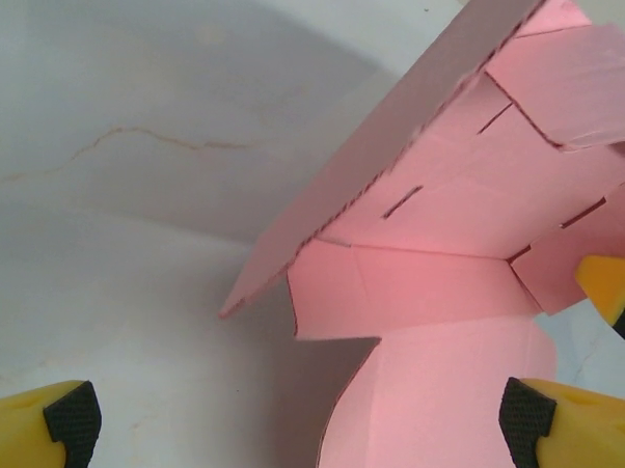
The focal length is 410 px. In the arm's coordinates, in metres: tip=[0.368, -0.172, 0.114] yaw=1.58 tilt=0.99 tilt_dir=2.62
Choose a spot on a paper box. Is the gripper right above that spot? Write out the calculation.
Paper box: at (445, 227)
Going straight down, the gripper lands at: (158, 402)
Gap right in the image ≈ 0.094 m
Gap up in the image ≈ 0.071 m
Image right, in the arm's axes = (cos(yaw), sin(yaw)) = (cos(1.58), sin(1.58)) = (-0.009, 1.000)
Image up, in the arm's axes = (-sin(yaw), cos(yaw)) = (-1.000, -0.009)
Move = gap right × image right + gap up × image up = 0.094 × (-0.009, 1.000) + 0.071 × (-1.000, -0.009) = (-0.072, 0.093) m
Goal = tip + move = (0.368, -0.172) + (-0.072, 0.093) = (0.296, -0.079) m
Distance to move = √((-0.072)² + 0.093²) = 0.118 m
Lined up (within 0.02 m)? 0.118 ≥ 0.02, so no
